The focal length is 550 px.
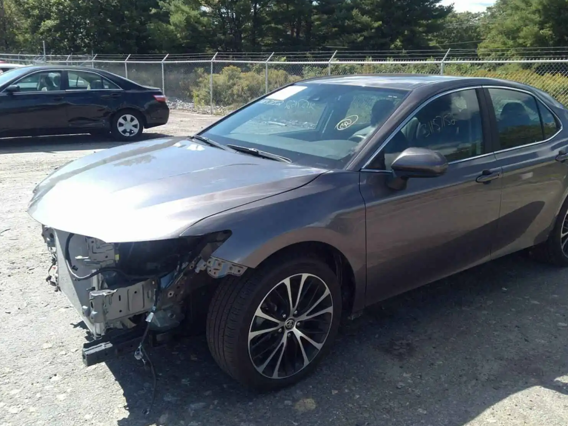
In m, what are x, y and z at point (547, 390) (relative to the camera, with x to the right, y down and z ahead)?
(1.49, 1.00, 3.08)

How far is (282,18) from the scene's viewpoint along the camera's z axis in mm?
38917

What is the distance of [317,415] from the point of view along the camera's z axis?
287 cm

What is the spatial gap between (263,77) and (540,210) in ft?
47.4

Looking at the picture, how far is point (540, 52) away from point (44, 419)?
35.1 metres

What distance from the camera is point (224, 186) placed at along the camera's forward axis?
3016 millimetres

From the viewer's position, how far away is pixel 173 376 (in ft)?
10.5

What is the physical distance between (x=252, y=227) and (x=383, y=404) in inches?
47.1

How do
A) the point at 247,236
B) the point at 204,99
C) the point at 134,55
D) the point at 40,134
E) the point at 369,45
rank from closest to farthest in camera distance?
the point at 247,236 → the point at 40,134 → the point at 204,99 → the point at 134,55 → the point at 369,45

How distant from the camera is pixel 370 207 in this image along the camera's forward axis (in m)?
3.21

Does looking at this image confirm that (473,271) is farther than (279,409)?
Yes

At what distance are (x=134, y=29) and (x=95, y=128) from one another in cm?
3299

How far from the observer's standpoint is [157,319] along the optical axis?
2862 millimetres

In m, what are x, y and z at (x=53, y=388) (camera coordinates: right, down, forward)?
(-1.25, 0.95, 3.04)

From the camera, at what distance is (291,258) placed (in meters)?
2.92

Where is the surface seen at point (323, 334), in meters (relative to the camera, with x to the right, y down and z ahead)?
(0.23, 0.70, 3.16)

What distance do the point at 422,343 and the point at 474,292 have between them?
105 centimetres

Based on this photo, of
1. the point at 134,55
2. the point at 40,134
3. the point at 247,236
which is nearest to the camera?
the point at 247,236

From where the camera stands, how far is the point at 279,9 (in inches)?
1528

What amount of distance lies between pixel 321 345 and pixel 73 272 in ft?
4.74

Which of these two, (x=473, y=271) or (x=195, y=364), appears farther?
(x=473, y=271)

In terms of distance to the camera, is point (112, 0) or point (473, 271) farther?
point (112, 0)

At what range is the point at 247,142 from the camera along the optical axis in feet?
12.8
